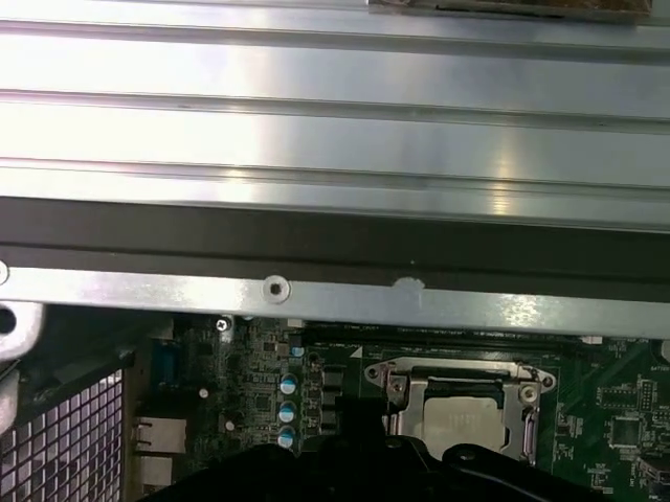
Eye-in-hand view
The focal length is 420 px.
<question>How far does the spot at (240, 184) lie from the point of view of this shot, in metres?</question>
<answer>0.240 metres</answer>
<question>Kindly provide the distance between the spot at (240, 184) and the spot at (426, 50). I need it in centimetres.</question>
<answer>13.3 centimetres</answer>
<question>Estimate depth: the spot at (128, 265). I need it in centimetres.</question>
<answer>7.2 centimetres</answer>
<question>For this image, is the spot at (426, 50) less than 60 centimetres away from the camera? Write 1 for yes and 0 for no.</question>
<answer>1</answer>
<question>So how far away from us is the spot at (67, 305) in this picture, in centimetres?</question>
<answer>7.4 centimetres</answer>
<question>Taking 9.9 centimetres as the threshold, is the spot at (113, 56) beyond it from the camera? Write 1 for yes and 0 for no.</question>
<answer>1</answer>
